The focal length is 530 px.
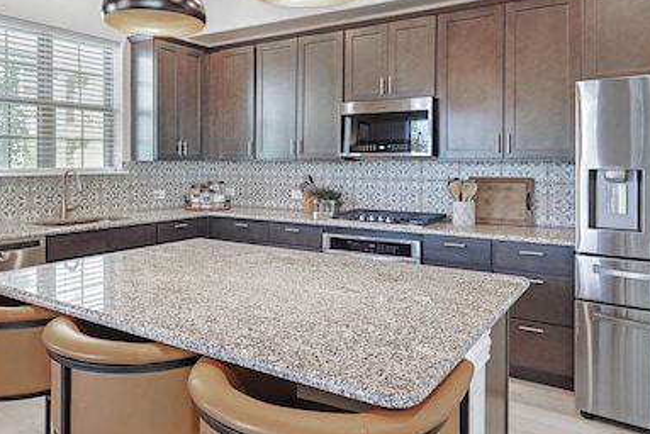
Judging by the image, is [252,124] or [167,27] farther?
[252,124]

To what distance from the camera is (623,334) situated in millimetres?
2947

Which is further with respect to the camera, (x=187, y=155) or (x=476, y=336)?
(x=187, y=155)

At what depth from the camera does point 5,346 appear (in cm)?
176

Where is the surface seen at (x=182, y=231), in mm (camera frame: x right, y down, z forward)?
(-1243, 119, 4550)

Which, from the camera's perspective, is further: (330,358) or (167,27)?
(167,27)

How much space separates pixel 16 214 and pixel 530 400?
12.2 feet

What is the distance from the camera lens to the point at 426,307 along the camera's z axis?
1724 millimetres

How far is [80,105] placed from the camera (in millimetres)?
4336

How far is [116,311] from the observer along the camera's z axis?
63.0 inches

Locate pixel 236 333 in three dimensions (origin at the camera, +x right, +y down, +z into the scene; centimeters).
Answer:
(-24, 31, 143)

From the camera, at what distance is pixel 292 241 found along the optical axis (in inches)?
171

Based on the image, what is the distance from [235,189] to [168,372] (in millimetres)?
4139

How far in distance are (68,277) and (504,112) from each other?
9.67ft

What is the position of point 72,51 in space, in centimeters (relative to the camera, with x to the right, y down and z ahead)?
(-215, -140, 427)

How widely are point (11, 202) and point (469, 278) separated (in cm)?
338

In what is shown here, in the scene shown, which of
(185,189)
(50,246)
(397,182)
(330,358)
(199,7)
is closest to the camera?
(330,358)

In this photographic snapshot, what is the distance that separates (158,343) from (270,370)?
0.43 metres

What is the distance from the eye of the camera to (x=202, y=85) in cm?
511

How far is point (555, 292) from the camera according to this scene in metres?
3.35

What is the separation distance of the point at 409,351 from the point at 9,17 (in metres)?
3.93

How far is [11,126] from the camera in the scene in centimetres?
385

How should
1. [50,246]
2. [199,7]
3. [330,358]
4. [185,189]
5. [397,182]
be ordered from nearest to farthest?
1. [330,358]
2. [199,7]
3. [50,246]
4. [397,182]
5. [185,189]
